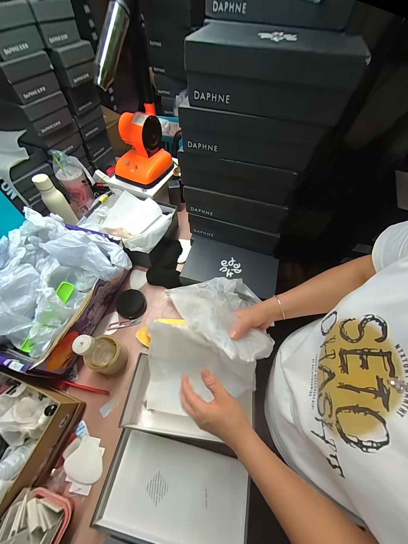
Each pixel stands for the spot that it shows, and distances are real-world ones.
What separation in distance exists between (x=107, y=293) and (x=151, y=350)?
0.829ft

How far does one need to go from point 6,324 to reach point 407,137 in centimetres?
142.5

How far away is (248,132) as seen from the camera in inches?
16.78

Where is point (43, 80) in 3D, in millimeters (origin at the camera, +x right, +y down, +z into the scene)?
(-506, -603, 639)

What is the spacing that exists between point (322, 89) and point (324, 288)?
34.9 centimetres

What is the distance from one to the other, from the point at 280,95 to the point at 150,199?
1.825 feet

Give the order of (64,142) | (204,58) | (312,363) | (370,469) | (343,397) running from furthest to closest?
(64,142)
(204,58)
(312,363)
(343,397)
(370,469)

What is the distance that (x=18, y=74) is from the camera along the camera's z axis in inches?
22.93

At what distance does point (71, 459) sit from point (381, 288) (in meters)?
0.692

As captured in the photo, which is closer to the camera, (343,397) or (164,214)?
(343,397)

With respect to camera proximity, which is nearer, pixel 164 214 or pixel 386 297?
pixel 386 297

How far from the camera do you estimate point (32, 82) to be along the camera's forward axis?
619mm

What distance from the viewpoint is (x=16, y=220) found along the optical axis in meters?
0.569

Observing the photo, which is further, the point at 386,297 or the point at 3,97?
the point at 3,97

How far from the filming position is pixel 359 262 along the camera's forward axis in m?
0.391

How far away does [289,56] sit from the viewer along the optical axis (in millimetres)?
315

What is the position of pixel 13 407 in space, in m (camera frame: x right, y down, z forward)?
(-0.417, 0.295, 0.442)

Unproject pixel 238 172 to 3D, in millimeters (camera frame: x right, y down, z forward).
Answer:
(86, -246, 500)

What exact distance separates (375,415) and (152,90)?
4.986 feet

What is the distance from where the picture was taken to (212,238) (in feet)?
2.339

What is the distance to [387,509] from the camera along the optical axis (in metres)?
0.167

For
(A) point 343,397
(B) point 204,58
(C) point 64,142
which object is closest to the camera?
(A) point 343,397

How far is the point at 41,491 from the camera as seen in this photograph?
405 mm
